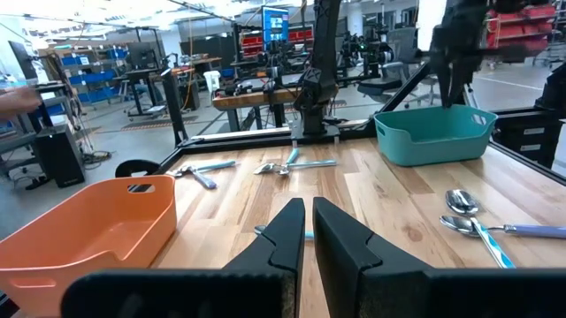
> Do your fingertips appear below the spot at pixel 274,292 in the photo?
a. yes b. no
b
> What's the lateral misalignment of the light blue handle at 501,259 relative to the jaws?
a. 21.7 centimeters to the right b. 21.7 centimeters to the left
a
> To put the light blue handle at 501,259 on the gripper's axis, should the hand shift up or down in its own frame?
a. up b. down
b
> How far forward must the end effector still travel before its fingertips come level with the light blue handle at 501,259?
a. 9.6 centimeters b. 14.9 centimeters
b
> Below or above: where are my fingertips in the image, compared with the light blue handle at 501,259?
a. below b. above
b
